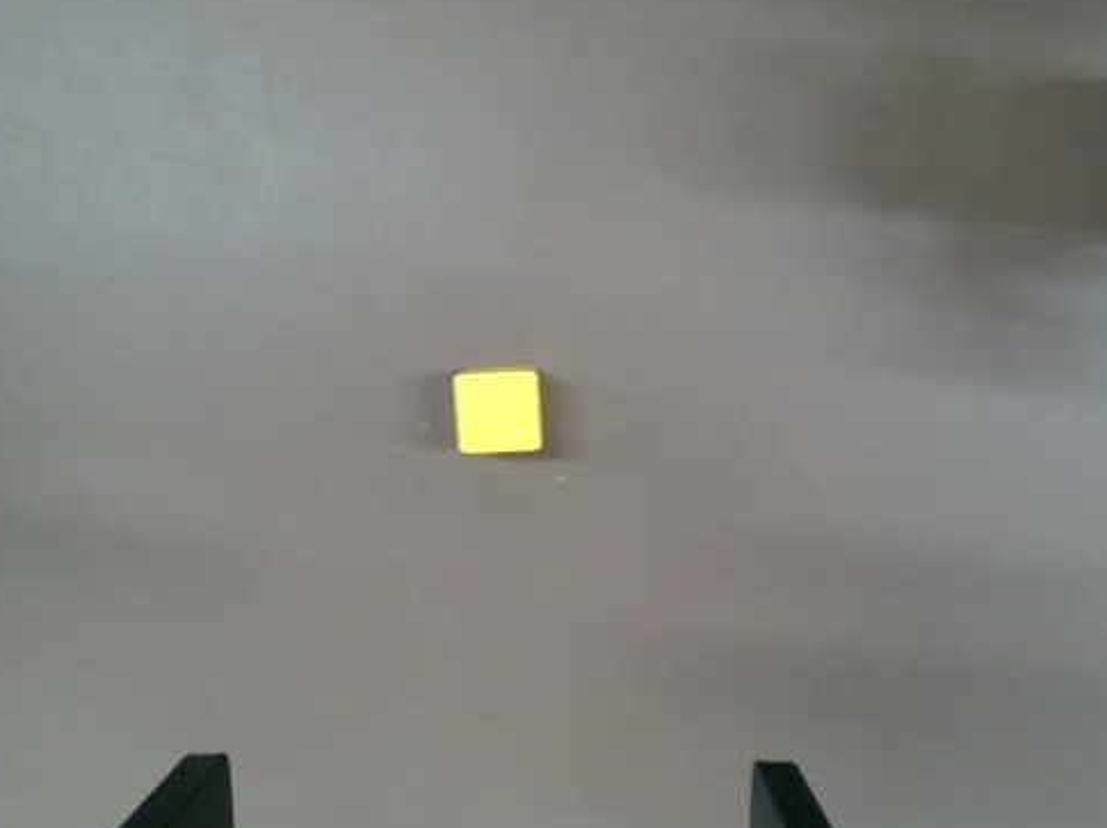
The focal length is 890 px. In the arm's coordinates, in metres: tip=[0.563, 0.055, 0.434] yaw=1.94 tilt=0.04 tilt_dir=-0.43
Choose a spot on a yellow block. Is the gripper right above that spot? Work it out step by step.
Yellow block: pixel (498, 400)
Spot straight below the gripper: (554, 457)
Offset right in the picture ≈ -0.032 m
Offset up in the picture ≈ 0.042 m
Picture right, in the arm's axes = (cos(yaw), sin(yaw)) = (cos(1.94), sin(1.94)) = (-0.361, 0.933)
Picture up, in the arm's axes = (-sin(yaw), cos(yaw)) = (-0.933, -0.361)
Move = offset right × picture right + offset up × picture up = -0.032 × (-0.361, 0.933) + 0.042 × (-0.933, -0.361) = (-0.028, -0.045) m
New position = tip + move = (0.563, 0.055) + (-0.028, -0.045) = (0.535, 0.010) m
Distance to move = √((-0.028)² + (-0.045)²) = 0.053 m
Lined up (within 0.02 m)? 0.053 ≥ 0.02, so no
